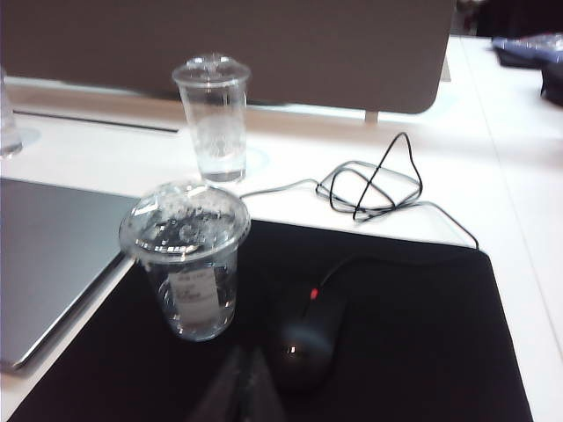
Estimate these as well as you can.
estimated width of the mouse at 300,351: 5.0 cm
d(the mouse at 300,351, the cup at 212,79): 32.2 cm
